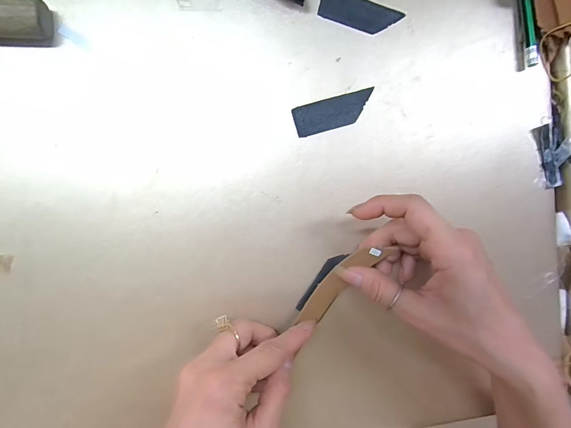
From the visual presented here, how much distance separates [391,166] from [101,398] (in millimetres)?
279

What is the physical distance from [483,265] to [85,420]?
28.9cm

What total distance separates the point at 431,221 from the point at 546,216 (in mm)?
163

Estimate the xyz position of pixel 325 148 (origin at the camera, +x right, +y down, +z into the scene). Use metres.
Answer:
(0.030, -0.050, 0.252)

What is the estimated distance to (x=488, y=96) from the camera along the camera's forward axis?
27.5 centimetres

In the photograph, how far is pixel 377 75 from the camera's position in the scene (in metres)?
0.26

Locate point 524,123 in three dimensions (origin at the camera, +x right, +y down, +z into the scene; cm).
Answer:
(20.3, -7.7, 27.8)

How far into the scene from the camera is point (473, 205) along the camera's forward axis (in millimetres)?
277

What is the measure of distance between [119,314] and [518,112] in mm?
359

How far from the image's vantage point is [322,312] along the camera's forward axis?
25.1 centimetres

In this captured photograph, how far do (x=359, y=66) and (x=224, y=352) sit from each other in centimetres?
22.9

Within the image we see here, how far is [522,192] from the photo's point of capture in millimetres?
279

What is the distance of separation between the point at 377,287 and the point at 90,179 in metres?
0.21

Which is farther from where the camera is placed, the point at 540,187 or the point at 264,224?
the point at 540,187

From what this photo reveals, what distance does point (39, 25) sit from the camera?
20.6cm

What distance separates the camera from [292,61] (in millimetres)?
247

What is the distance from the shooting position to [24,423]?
23.0cm

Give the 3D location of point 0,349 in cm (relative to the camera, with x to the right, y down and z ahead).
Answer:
(-19.6, 9.4, 22.5)

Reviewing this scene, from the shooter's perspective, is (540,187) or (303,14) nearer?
(303,14)

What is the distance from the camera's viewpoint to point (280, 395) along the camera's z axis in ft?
0.69
